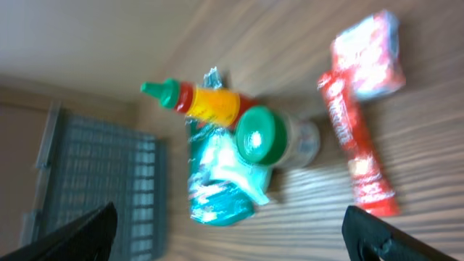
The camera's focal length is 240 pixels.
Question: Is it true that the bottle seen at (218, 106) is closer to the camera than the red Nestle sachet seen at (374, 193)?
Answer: No.

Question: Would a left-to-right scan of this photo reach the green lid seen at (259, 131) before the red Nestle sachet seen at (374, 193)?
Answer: Yes.

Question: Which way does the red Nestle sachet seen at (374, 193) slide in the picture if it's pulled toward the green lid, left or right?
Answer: Left.

